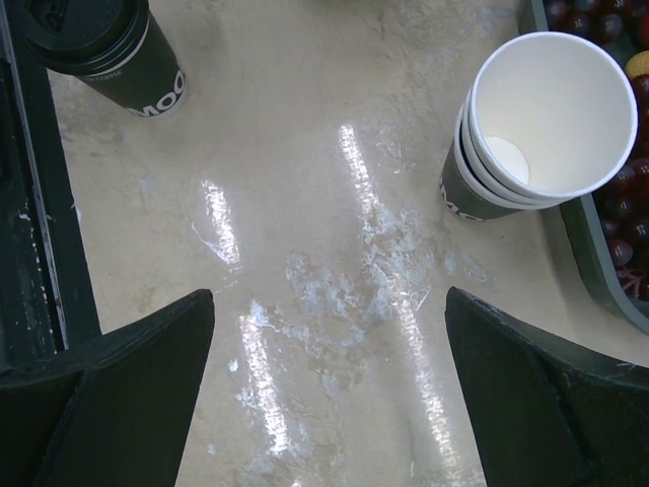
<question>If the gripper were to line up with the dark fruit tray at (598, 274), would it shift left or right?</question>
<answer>right</answer>
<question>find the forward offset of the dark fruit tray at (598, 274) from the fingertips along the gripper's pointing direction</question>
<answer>about 82 mm</answer>
